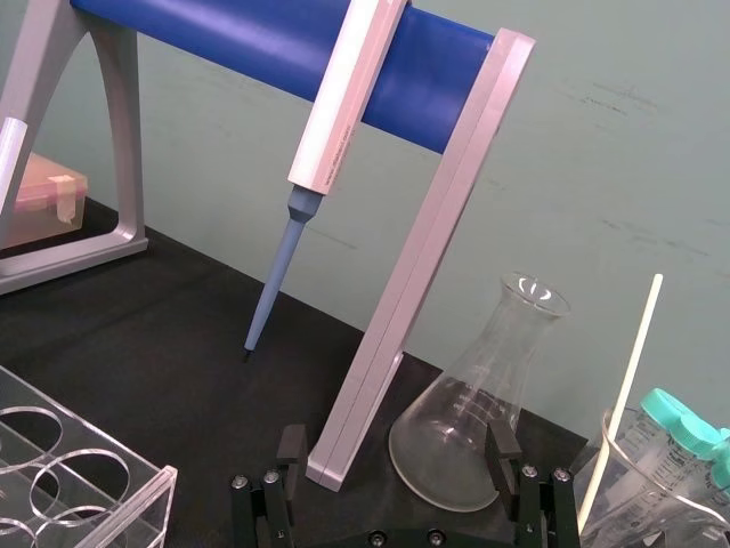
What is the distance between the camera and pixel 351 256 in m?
0.714

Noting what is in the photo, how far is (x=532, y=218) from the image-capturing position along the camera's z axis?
1.952ft

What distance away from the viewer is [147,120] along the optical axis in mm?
758

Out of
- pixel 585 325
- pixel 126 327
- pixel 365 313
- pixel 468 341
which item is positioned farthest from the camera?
pixel 365 313

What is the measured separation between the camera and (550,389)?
66.1 cm

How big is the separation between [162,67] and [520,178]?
58.6 cm

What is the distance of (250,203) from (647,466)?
65.3 cm

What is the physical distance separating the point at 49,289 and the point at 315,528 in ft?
0.908

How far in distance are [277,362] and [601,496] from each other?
243 mm

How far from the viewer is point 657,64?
501 millimetres

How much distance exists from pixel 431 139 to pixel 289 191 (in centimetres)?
50.3

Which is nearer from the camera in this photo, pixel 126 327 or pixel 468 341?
pixel 126 327

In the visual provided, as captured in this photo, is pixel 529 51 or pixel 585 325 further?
pixel 585 325

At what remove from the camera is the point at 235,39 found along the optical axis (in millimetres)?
263

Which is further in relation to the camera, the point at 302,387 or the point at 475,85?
the point at 302,387

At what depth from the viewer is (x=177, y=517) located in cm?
23.3

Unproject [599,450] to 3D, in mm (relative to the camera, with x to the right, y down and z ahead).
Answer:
(137, 100, 265)

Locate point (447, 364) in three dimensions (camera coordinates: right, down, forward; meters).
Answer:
(0.121, 0.129, 0.697)

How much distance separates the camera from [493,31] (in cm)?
55.0

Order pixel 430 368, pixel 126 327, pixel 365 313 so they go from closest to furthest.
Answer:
pixel 126 327 < pixel 430 368 < pixel 365 313

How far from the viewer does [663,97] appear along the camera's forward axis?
1.669 feet

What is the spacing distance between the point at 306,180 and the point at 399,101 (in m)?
0.070

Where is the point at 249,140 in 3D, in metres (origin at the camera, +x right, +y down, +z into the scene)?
(-0.191, -0.223, 0.712)
